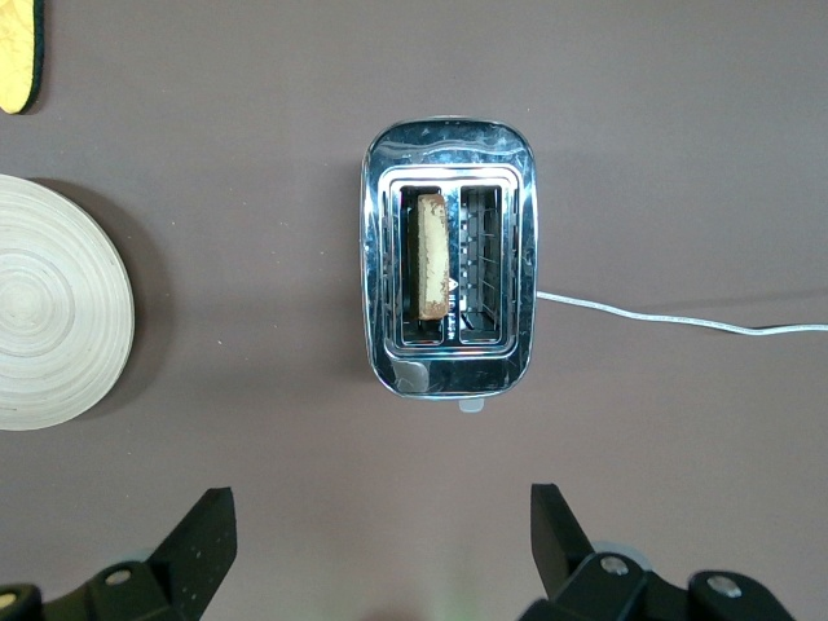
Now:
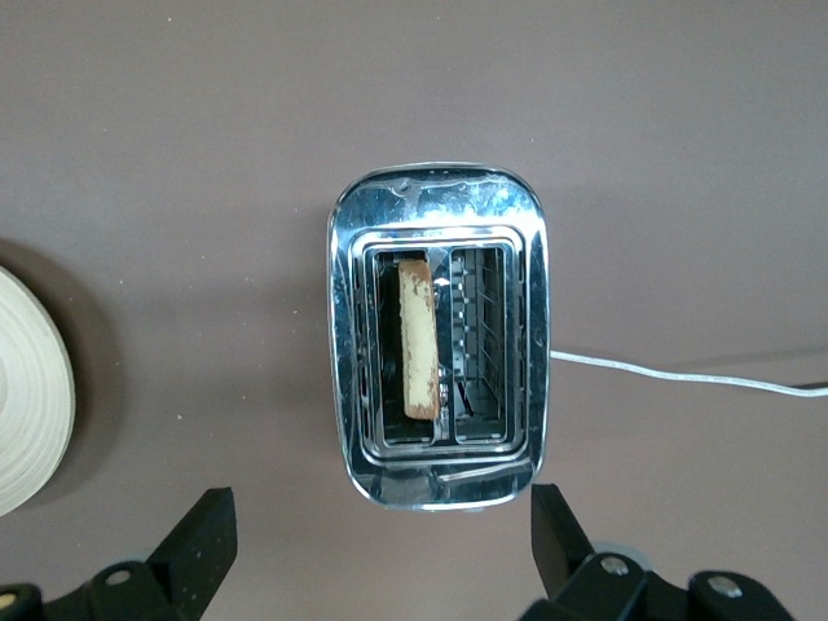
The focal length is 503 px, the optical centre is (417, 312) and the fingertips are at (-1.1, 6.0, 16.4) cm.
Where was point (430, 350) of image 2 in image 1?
[443, 257]
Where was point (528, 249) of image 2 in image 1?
[521, 187]
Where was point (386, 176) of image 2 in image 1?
[410, 125]
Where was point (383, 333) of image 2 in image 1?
[404, 257]
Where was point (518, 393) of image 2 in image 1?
[510, 305]
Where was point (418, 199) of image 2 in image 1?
[435, 144]
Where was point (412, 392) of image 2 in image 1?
[428, 290]
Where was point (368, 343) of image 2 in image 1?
[392, 260]
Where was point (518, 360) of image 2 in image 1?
[511, 277]
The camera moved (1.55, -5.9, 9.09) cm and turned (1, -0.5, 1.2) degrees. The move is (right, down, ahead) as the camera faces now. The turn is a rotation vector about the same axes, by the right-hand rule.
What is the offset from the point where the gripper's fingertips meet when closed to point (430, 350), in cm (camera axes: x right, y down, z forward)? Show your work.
In image 1: (443, 257)
Lens distortion: small
Without the rotation = (443, 257) rotated by (-1, 0.5, -1.2) degrees = (446, 265)
Parallax in y = 265 - 350 = -85 px
Pixels from centre = 265 - 312 = -47 px
Depth = (focal length * move down - pixels from centre * move ahead) / parallax = (503 * (-5.9) - (-47) * 9.09) / (-85) = (-2967.7 - (-427.23)) / (-85) = -2540.47 / (-85) = 29.9 cm
Right of the camera = (x - centre x) * depth / focal length = (430 - 417) * 29.9 / 503 = 0.8 cm
Down from the camera = (y - centre y) * depth / focal length = (350 - 312) * 29.9 / 503 = 2.3 cm
Offset = (right, down, depth) - fingertips = (0.8, 2.3, 29.9) - (-1.1, 6.0, 16.4) = (1.9, -3.7, 13.5) cm
Between the fingers? no
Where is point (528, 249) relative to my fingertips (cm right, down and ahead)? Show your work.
In image 1: (521, 187)
Lens distortion: small
Without the rotation = (521, 187) rotated by (-1, 0.5, -1.2) degrees = (523, 194)
Parallax in y = 194 - 249 = -55 px
Pixels from centre = 194 - 312 = -118 px
Depth = (focal length * move down - pixels from centre * move ahead) / parallax = (503 * (-5.9) - (-118) * 9.09) / (-55) = (-2967.7 - (-1072.62)) / (-55) = -1895.08 / (-55) = 34.5 cm
Right of the camera = (x - centre x) * depth / focal length = (528 - 417) * 34.5 / 503 = 7.6 cm
Down from the camera = (y - centre y) * depth / focal length = (249 - 312) * 34.5 / 503 = -4.3 cm
Offset = (right, down, depth) - fingertips = (7.6, -4.3, 34.5) - (-1.1, 6.0, 16.4) = (8.7, -10.3, 18.1) cm
Between the fingers? no
